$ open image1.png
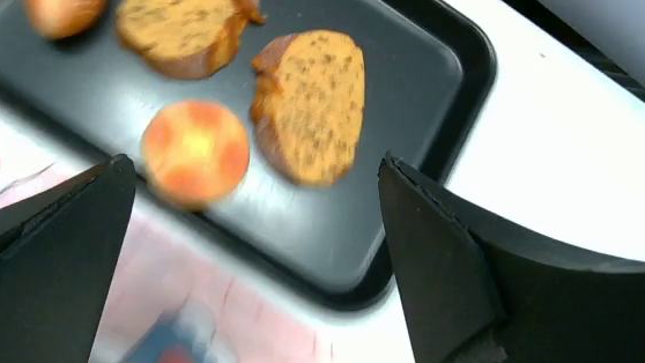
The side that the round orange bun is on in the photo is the left.
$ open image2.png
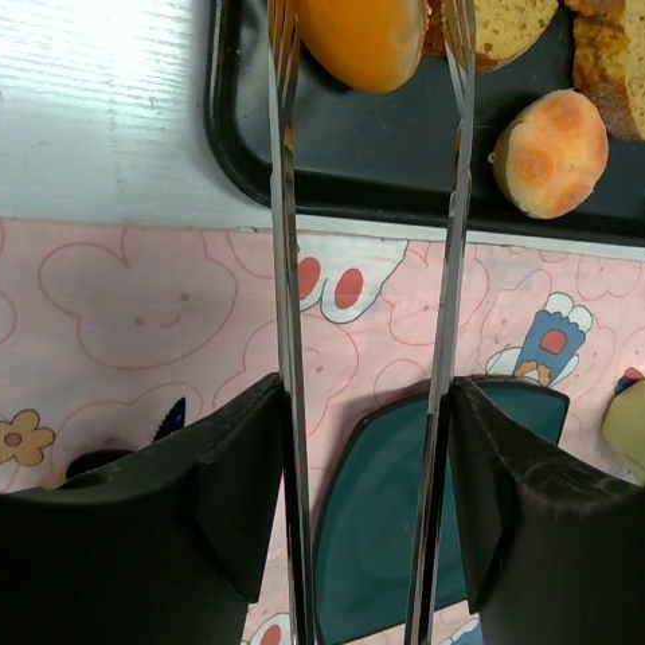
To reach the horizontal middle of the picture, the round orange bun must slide left.
